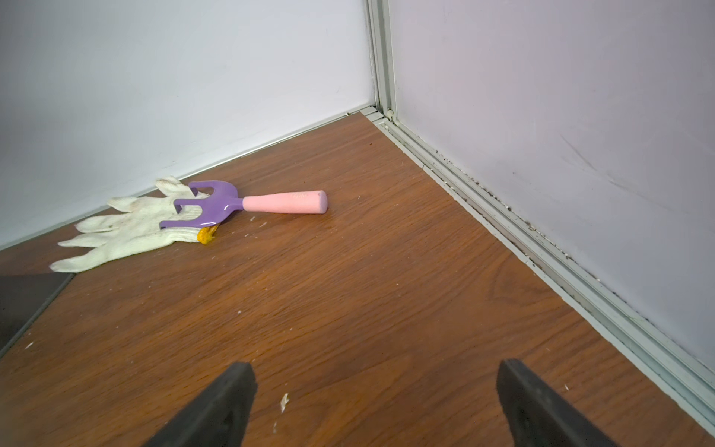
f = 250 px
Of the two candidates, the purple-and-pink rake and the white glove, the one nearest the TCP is the purple-and-pink rake.
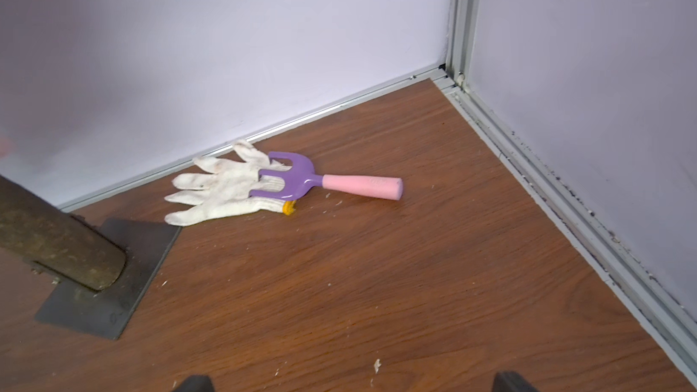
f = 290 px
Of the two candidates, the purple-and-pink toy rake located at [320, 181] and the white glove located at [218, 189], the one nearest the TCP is the purple-and-pink toy rake.
